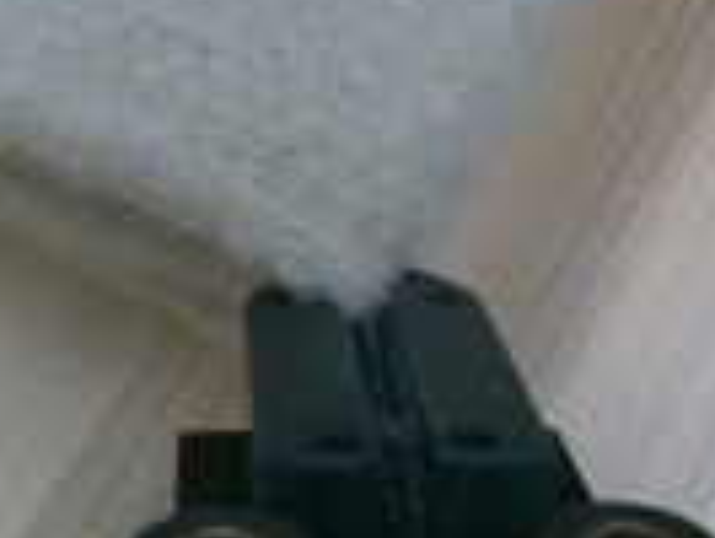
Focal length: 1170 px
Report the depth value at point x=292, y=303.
roughly 10.2 centimetres
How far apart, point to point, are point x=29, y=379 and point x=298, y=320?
roughly 4.5 centimetres
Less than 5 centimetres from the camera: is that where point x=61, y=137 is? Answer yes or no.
no
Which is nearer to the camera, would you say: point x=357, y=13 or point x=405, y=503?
point x=405, y=503
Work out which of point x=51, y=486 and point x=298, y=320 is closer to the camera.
point x=298, y=320
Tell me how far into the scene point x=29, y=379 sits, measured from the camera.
roughly 13.0 centimetres
